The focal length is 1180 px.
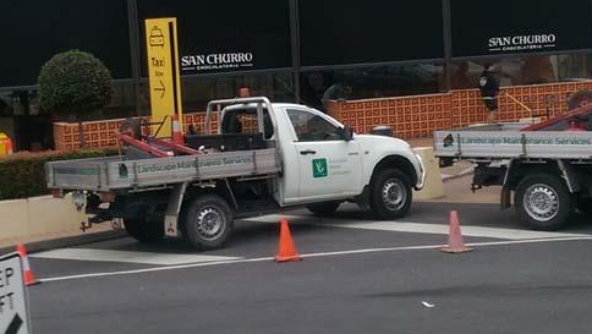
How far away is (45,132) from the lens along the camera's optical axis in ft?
82.7

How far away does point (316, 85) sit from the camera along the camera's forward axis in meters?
27.2

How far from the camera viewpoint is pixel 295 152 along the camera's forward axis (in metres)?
16.1

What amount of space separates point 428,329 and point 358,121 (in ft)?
51.0

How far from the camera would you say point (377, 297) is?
11.5 m

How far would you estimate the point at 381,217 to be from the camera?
17.3m

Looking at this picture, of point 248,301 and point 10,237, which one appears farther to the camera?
point 10,237

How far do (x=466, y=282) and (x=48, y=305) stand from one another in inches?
169

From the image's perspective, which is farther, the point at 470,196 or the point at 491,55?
the point at 491,55

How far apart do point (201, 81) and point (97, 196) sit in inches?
479

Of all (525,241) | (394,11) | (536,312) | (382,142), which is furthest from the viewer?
(394,11)

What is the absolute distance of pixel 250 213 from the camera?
15.9 m

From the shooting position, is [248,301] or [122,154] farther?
[122,154]

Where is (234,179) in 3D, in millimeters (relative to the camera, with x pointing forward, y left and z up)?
(15883, 818, -161)

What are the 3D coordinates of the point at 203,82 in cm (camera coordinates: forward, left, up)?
(2780, 215, 197)

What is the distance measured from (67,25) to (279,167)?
978 cm

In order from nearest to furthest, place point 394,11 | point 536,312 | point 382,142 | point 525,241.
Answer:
point 536,312 < point 525,241 < point 382,142 < point 394,11

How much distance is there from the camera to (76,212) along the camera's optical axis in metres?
17.6

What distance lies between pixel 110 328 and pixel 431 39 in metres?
17.4

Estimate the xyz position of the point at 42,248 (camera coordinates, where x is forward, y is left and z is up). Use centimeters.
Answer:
(1654, 347, -112)

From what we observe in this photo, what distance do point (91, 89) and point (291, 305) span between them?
9.37 meters

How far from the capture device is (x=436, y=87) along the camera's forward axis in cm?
2835

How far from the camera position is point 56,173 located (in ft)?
50.3
